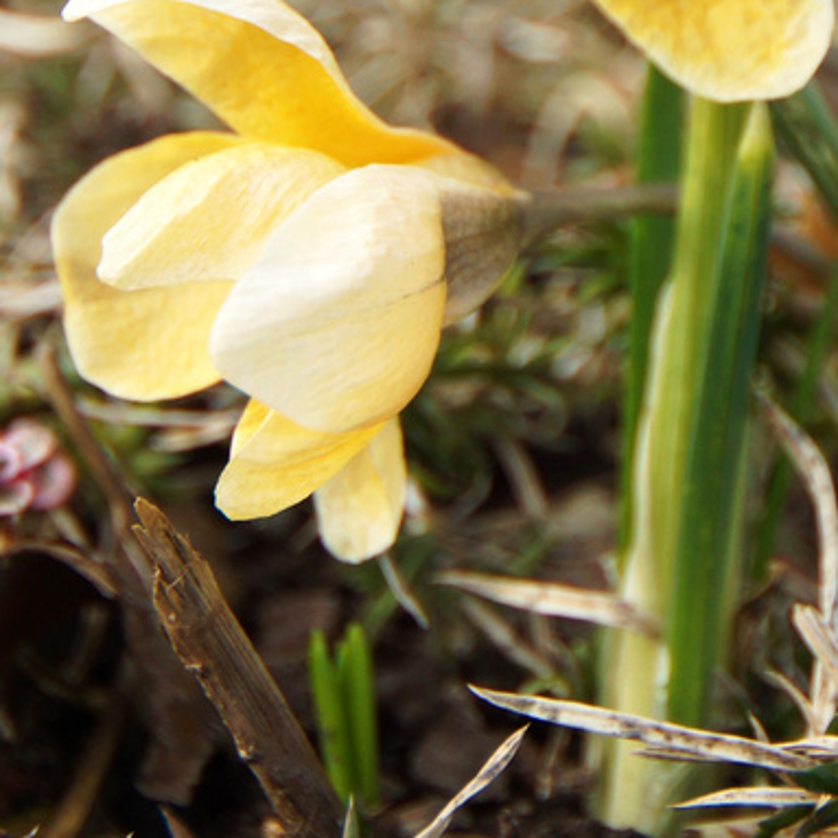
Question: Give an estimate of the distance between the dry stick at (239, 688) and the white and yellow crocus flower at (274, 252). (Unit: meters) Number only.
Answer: 0.036

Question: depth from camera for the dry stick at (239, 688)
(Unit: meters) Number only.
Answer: 0.165

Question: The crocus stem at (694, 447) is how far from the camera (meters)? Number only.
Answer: 0.175

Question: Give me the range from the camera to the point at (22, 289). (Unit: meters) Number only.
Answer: 0.237

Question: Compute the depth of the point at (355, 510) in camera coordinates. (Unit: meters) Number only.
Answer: 0.167

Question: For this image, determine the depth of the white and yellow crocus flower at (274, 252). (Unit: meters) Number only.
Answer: 0.151

